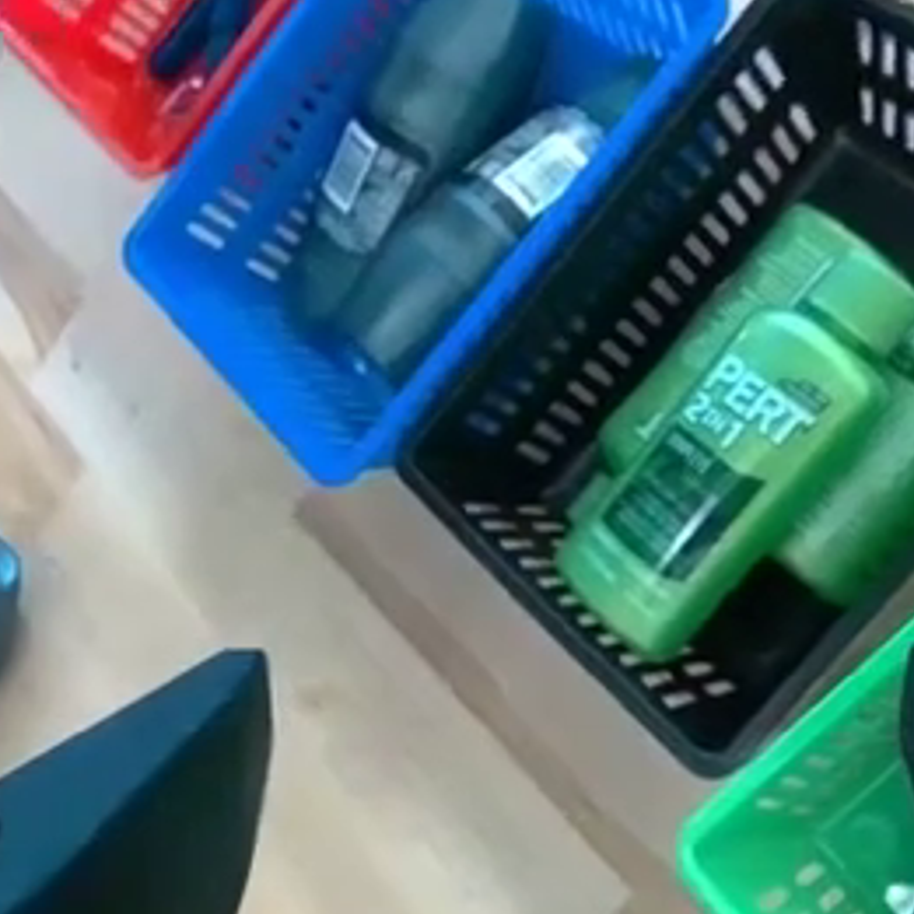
Sliding the black basket near (852, 113) over to the green bottle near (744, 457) would move it in the image in this vertical direction: down.
In order to be centred horizontally, the black basket near (852, 113) would have to be shifted to the left.
